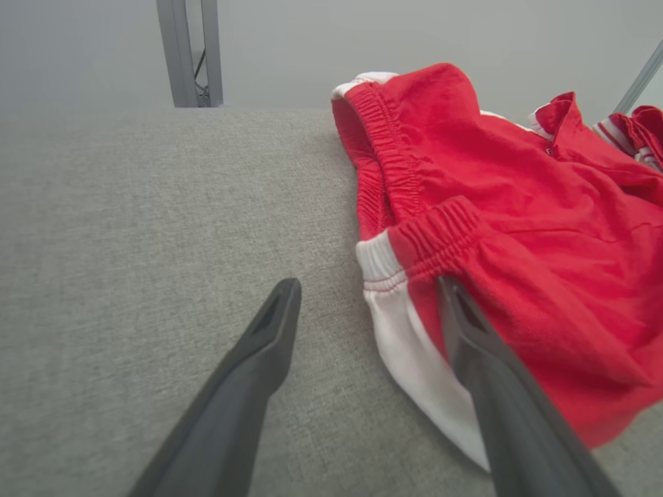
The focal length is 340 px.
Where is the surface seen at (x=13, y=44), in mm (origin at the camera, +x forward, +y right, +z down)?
(407, -355, -228)

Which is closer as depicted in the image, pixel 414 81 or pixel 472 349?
pixel 472 349

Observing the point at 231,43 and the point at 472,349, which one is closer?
the point at 472,349

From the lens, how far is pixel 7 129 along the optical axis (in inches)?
8.30

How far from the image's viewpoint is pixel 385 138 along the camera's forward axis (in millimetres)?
190

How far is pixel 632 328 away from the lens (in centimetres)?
11.7

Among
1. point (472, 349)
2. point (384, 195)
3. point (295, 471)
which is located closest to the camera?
point (472, 349)

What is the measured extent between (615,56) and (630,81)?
0.131m

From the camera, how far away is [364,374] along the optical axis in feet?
0.383

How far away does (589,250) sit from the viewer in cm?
15.8

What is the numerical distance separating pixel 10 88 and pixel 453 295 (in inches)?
22.63

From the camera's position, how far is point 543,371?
0.097 m

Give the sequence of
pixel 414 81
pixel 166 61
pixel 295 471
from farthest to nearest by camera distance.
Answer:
pixel 166 61 → pixel 414 81 → pixel 295 471

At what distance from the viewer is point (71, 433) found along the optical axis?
0.096 m

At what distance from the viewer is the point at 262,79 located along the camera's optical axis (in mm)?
528

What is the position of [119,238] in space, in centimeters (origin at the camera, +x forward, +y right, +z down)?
(14.9, -8.7, -0.4)

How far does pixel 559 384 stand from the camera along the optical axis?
95 millimetres

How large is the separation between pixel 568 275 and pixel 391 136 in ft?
0.382

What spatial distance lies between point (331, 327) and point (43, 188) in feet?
0.491

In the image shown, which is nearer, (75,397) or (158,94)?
(75,397)

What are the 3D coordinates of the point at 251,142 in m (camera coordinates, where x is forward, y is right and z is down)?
(0.228, -0.050, -0.068)

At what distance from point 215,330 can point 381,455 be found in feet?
0.227

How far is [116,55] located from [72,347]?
0.465m
